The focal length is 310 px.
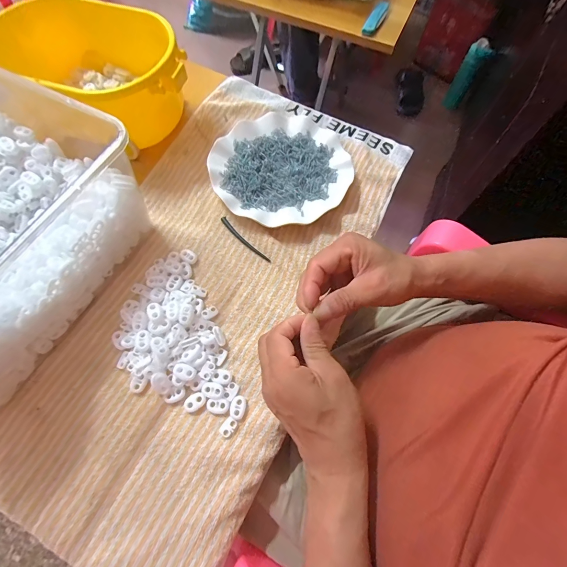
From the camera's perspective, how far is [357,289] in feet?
0.93

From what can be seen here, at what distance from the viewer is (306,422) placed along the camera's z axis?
0.24 m

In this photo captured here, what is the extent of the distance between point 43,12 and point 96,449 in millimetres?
546

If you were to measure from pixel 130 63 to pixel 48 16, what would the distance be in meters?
0.10

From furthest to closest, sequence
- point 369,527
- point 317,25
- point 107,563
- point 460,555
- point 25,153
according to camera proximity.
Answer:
point 317,25, point 25,153, point 107,563, point 369,527, point 460,555

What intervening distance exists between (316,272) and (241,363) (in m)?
0.13

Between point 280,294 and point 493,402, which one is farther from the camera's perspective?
point 280,294

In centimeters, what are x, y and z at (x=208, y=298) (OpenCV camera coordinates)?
(-8.8, 1.8, 36.3)

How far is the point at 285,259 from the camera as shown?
1.239ft

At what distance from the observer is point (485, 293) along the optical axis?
1.091 ft

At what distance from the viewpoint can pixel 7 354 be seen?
27.7cm

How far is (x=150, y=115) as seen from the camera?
383 millimetres

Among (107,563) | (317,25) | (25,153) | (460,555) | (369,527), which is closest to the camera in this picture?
(460,555)

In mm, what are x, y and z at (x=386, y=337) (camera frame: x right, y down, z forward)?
(133, 70, 402)

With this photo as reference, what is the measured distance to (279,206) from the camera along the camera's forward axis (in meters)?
0.41

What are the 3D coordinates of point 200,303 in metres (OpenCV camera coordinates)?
(-0.095, 0.023, 0.355)

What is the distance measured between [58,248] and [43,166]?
0.370ft

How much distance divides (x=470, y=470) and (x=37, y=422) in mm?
389

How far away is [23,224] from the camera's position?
1.127ft

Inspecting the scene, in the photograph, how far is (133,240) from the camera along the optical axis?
1.204ft

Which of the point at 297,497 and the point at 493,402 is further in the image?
the point at 297,497

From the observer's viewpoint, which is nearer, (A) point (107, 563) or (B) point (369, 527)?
(B) point (369, 527)

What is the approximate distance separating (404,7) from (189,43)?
1.28 m
